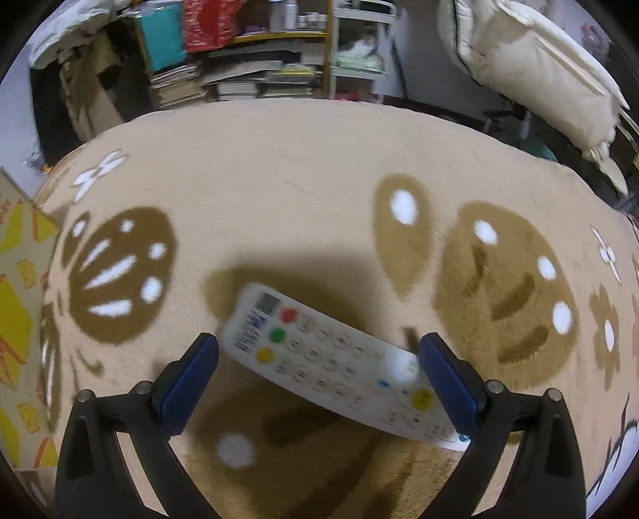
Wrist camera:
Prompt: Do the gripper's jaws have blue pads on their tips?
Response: Yes, both do.

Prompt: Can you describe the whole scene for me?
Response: A white remote control lies on a beige fuzzy fabric with brown and white patterns, between the two dark jaws of a gripper. A yellow patterned item stands at the left edge. Behind the fabric are shelves with stacks of papers, a red bag and a teal item, plus a cream padded item at the upper right.

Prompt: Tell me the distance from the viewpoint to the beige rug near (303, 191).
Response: 6.8 in.

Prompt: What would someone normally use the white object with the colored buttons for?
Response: It is a remote control, normally used to operate a device such as a TV from a distance.

